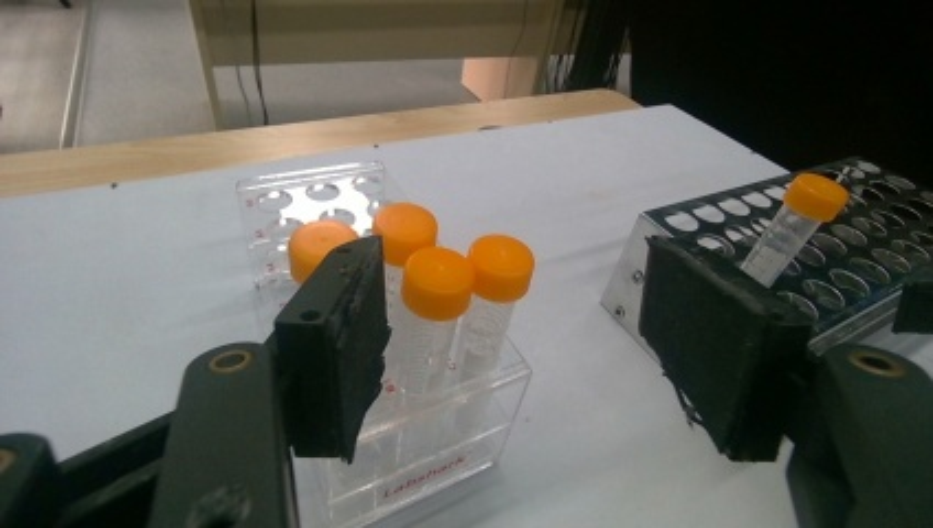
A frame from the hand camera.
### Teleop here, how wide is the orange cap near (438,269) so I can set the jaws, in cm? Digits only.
1.9

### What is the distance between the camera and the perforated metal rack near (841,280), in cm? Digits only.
24.0

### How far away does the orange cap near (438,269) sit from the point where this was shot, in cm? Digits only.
13.6

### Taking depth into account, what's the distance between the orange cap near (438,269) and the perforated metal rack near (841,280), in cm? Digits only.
22.5

